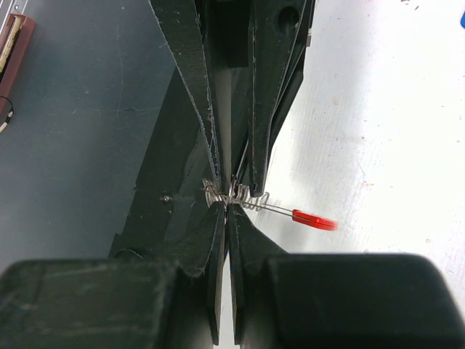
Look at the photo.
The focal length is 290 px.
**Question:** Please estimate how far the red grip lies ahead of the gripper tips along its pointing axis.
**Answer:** 81 millimeters

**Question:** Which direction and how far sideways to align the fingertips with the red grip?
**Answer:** right: 98 millimeters

